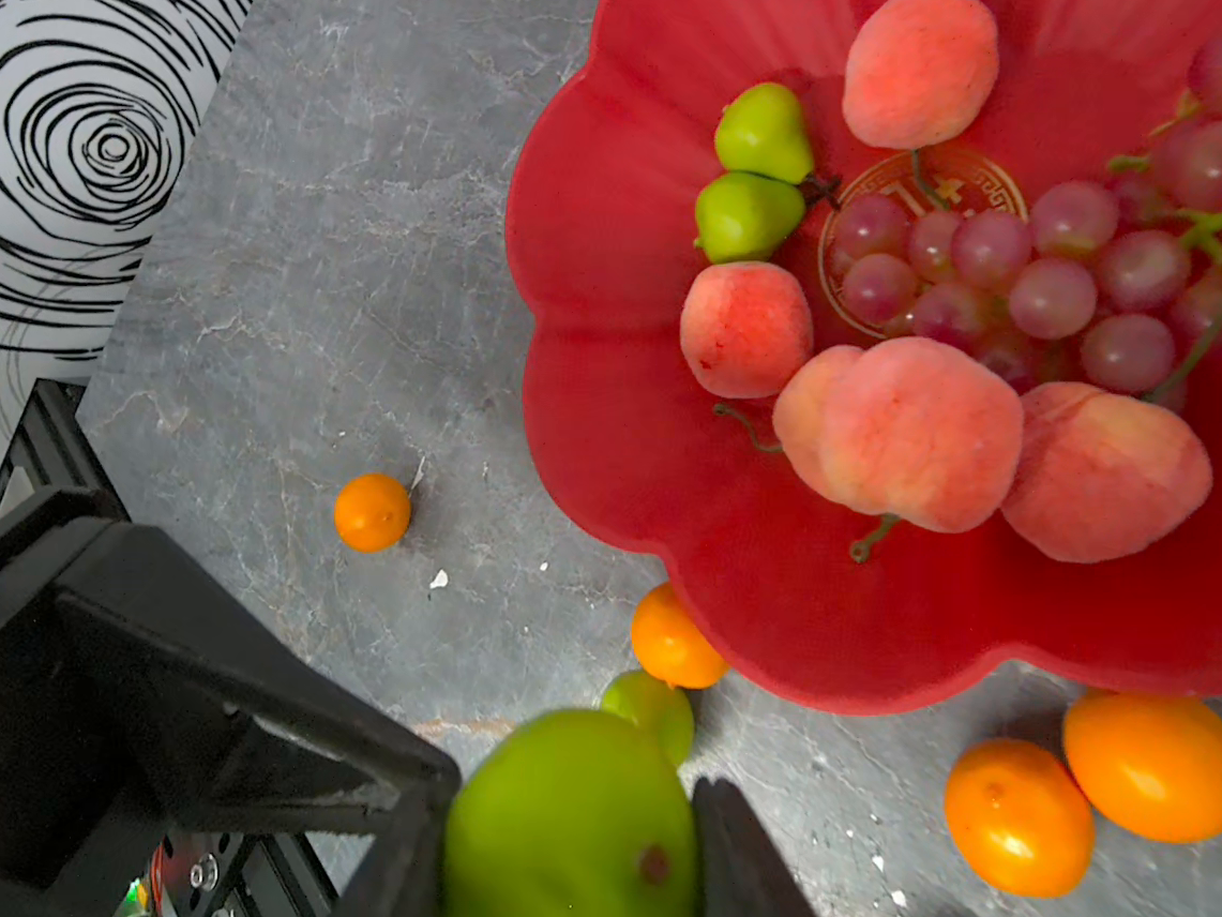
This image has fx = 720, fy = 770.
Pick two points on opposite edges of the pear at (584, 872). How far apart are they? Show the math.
True span ~ 2.9 cm
Edges: (442, 872), (699, 872)
Apparent span = 699 - 442 = 257 px
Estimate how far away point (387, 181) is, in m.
0.381
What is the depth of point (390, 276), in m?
0.367
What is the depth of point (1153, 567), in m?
0.161
